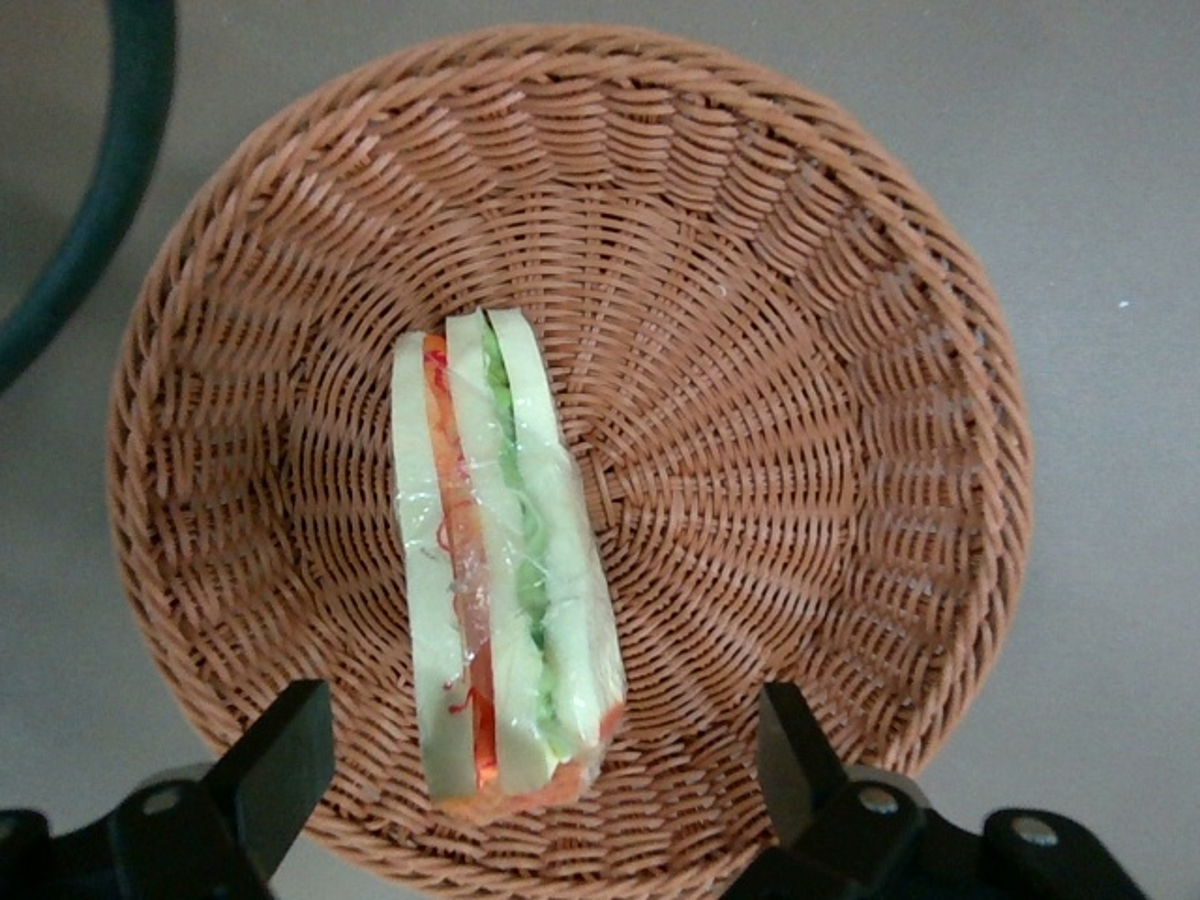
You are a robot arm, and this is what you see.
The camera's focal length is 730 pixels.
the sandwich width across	5.0cm
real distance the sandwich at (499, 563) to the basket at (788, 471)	12.1cm
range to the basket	26.1cm
